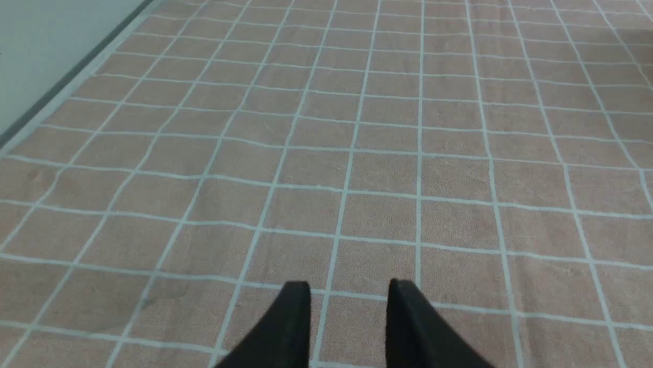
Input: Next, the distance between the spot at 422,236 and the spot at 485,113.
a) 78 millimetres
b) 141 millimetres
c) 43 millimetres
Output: b
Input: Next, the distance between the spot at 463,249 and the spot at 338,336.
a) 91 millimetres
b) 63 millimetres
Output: a
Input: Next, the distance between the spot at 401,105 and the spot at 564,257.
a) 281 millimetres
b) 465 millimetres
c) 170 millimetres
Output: c
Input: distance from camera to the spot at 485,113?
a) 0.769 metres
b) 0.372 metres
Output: b
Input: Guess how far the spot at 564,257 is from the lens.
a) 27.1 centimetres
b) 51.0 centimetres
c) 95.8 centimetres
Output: a
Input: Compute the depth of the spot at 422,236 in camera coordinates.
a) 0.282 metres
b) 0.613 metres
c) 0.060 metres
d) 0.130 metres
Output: a
